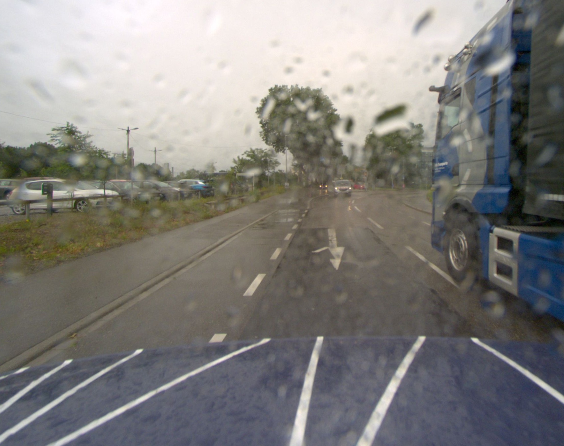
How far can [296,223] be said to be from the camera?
1253cm

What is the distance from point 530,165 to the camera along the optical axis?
260 cm

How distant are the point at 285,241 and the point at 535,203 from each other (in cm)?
659

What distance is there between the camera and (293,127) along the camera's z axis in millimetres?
59744

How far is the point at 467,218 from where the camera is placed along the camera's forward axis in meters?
4.09

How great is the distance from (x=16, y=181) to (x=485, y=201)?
28.5 m

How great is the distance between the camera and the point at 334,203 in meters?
19.6

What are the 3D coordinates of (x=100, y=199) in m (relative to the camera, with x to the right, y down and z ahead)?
(-6.49, -0.91, 11.94)

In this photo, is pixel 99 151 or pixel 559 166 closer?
pixel 559 166

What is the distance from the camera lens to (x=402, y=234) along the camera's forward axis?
837cm

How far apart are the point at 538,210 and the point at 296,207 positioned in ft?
55.9

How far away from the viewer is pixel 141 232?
967 cm

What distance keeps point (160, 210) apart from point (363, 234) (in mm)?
8595

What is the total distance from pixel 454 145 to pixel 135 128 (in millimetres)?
43275

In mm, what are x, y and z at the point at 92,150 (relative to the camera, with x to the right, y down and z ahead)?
(-6434, -2555, 11089)

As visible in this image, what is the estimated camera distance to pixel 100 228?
350 inches

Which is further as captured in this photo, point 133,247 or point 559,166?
point 133,247

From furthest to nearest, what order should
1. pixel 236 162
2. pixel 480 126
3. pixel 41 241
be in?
pixel 236 162 → pixel 41 241 → pixel 480 126

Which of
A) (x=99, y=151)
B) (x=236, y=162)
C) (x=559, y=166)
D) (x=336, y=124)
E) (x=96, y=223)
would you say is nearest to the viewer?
(x=559, y=166)

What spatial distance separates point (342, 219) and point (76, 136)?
9356 millimetres

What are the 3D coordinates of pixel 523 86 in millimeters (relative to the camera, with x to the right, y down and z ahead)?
(2484, -1386, 2670)

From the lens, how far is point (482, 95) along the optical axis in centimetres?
341

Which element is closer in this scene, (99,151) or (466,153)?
(466,153)
